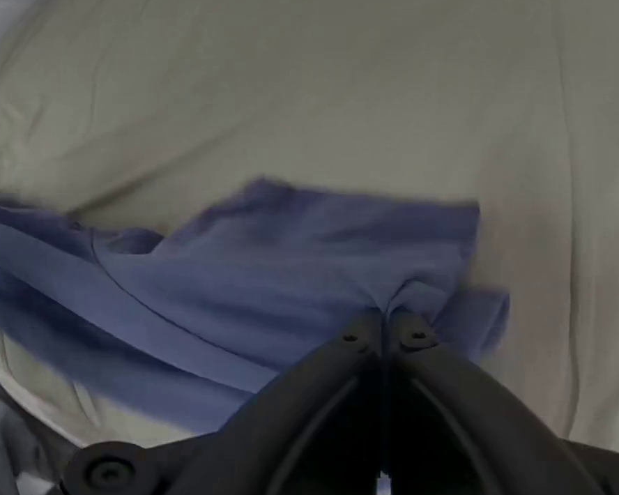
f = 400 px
Input: Find the distance between pixel (332, 190) and the camera.
(A) 0.285 metres
(B) 0.443 metres
Output: (A)
Input: Which one is farther, camera-wise: pixel (80, 184) or pixel (373, 56)?
(A) pixel (80, 184)
(B) pixel (373, 56)
Output: (A)
Input: What distance separates pixel (551, 305) from the camera?
(A) 0.109 metres
(B) 0.058 metres
(C) 0.205 metres
Output: (C)
Input: how much behind pixel (274, 89) is pixel (44, 124)
(A) 0.270 metres
(B) 0.139 metres
(C) 0.072 metres
(D) 0.037 metres
Output: (B)
Input: Can you tell how far pixel (108, 146) is from the camera?
(A) 0.406 metres
(B) 0.689 metres
Output: (A)
